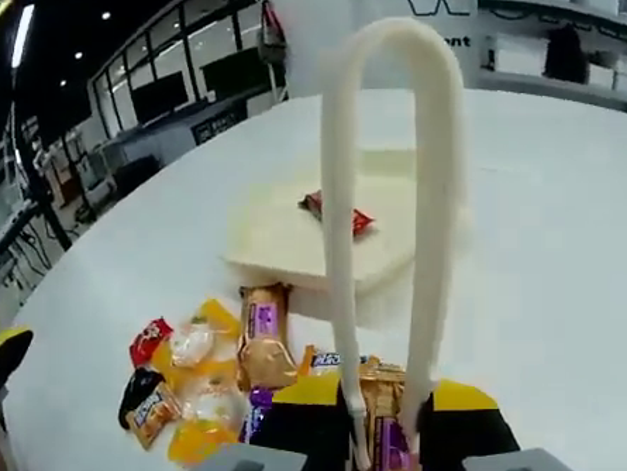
Input: What's the camera depth reading for the spot at pixel <195, 323>?
(A) 0.19 m
(B) 0.10 m
Output: A
Input: For my depth test, please say which of the spot at pixel <309, 92> and the spot at pixel <441, 7> is the farther object.
(A) the spot at pixel <309, 92>
(B) the spot at pixel <441, 7>
Output: A
Input: At what distance from the camera does the spot at pixel <161, 155> appear?
(A) 0.27 m
(B) 2.20 m
(C) 1.09 m
(D) 0.54 m
Output: B
Input: Which is nearer to us in this shot, the spot at pixel <141, 175> or the spot at pixel <416, 6>?
(A) the spot at pixel <141, 175>
(B) the spot at pixel <416, 6>
Output: B
Input: Give an estimate of the distance between the spot at pixel <141, 175> and the spot at pixel <441, 7>.
(A) 2.84 m
(B) 1.43 m
Output: A
Input: The spot at pixel <195, 323> from the spot at pixel <616, 299>, distance?
(A) 1.92 m
(B) 0.30 m
(C) 1.04 m
(D) 0.56 m
Output: B
Input: From where this photo was taken, how far away is the spot at pixel <616, 299>?
(A) 0.88 m
(B) 0.23 m
(C) 0.12 m
(D) 0.45 m
Output: C
Input: Now find how far the spot at pixel <416, 6> is from the spot at pixel <309, 92>.
(A) 0.85 m
(B) 1.20 m
(C) 0.61 m
Output: B
